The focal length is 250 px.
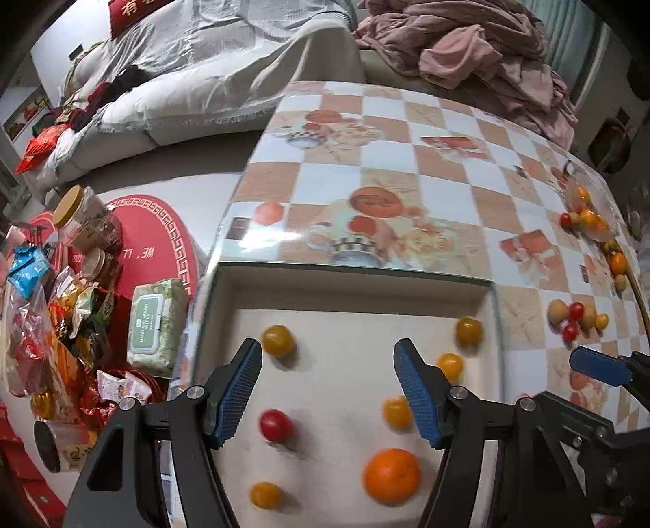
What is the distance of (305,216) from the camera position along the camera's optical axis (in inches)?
8.89

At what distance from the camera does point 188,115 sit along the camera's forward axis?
30.36 inches

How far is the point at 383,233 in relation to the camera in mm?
217

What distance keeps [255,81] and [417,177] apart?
0.81 meters

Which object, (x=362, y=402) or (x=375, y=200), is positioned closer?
(x=362, y=402)

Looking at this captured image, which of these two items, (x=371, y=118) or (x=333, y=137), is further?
(x=371, y=118)

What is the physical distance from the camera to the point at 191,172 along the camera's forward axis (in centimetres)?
103.1

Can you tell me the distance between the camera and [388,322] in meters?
0.18

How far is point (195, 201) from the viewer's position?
0.96m

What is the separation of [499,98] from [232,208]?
35.66 inches

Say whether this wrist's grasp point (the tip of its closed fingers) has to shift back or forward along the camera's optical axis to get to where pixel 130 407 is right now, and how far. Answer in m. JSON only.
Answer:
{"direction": "back", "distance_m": 0.073}

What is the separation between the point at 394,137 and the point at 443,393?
30.6cm

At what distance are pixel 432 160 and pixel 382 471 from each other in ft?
1.02

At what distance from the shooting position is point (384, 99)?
1.060 ft

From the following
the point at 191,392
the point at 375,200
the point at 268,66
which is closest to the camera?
the point at 191,392

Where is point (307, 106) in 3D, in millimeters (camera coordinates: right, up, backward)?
(-31, 260, -315)

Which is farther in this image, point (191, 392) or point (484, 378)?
point (484, 378)

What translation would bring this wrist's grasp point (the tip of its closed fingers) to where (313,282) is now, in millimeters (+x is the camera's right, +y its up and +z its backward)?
(-10, 31, -51)

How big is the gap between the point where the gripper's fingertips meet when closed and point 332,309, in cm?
5.7

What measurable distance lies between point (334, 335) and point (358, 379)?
3.6 cm

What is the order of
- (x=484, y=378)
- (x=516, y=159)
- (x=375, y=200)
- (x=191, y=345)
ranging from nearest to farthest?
(x=484, y=378) < (x=191, y=345) < (x=375, y=200) < (x=516, y=159)

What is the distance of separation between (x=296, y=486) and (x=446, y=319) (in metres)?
0.17

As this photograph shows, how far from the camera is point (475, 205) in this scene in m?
0.23

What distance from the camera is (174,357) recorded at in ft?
1.02

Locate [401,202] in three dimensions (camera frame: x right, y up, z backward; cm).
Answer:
(7.3, 7.5, -23.3)

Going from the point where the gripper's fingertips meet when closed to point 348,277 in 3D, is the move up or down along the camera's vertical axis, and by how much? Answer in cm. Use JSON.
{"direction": "up", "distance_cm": 3.5}

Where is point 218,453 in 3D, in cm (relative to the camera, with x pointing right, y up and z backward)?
(-8.0, -12.9, -13.8)
